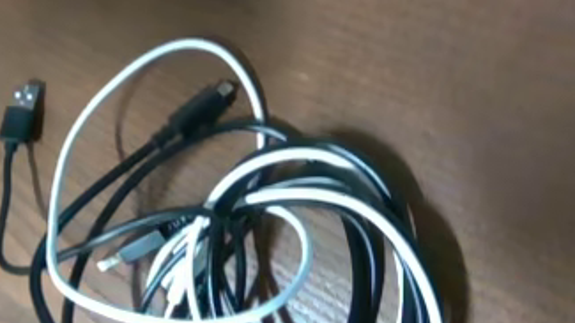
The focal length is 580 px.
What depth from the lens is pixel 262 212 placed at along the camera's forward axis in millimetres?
207

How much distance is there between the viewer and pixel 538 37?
0.191 metres

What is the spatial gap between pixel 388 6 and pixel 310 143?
0.055 meters

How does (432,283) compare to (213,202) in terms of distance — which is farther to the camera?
(213,202)

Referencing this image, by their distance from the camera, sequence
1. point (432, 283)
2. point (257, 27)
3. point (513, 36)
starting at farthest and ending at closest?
1. point (257, 27)
2. point (513, 36)
3. point (432, 283)

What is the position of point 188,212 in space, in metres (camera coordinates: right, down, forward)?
(-0.035, 0.018, 0.200)

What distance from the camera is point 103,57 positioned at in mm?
246

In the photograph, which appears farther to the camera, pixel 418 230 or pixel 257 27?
pixel 257 27

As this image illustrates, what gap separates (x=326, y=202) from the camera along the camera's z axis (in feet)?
0.610

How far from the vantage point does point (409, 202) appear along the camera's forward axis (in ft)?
0.636

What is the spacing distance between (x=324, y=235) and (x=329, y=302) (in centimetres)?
2.3

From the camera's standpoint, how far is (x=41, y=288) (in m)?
0.236

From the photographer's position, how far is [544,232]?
0.180m

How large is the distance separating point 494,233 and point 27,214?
190 millimetres

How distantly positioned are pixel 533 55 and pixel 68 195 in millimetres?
183

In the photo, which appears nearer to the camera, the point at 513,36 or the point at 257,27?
the point at 513,36

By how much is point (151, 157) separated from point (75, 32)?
77mm

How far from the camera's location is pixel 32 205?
0.807ft

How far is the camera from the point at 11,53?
0.873 feet

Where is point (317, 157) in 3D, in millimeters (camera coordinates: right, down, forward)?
(9, -1, 195)

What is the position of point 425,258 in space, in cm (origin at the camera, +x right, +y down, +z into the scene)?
(4.3, 3.1, 18.9)

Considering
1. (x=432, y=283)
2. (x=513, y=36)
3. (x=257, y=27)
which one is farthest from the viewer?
(x=257, y=27)

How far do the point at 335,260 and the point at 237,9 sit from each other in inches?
4.08
